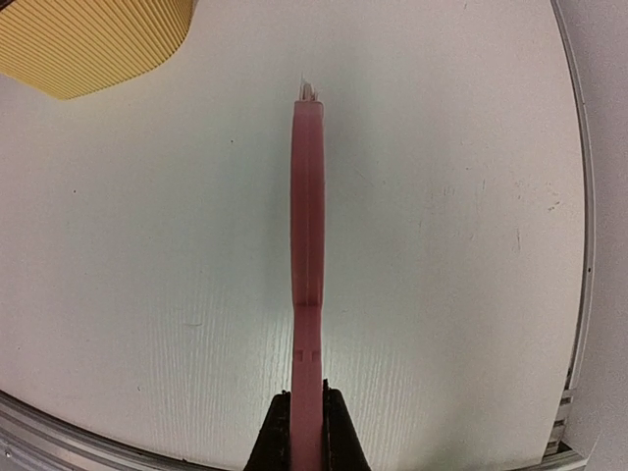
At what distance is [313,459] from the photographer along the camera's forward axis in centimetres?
6.7

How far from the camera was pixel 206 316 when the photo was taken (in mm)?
277

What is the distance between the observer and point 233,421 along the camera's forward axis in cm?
27.1

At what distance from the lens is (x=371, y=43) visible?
287mm

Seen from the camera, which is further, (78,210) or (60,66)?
(78,210)

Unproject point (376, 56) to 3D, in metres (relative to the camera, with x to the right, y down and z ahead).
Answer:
(0.066, -0.171, 0.286)

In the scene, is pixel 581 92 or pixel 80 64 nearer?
pixel 80 64

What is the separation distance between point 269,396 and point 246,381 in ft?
0.08

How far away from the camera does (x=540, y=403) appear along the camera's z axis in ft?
0.86

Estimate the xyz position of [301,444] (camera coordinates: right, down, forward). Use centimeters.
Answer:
(-0.1, 5.0, 7.0)

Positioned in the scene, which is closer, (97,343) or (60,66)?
(60,66)

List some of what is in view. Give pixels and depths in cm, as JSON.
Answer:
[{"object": "brush", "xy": [307, 255], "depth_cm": 9.9}]

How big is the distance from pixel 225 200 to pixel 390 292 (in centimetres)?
16.0

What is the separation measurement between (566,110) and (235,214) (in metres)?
0.37

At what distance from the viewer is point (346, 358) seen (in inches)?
10.70

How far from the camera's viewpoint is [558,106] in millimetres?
279

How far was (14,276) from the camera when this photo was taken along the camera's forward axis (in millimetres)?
284

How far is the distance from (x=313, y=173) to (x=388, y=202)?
0.19m
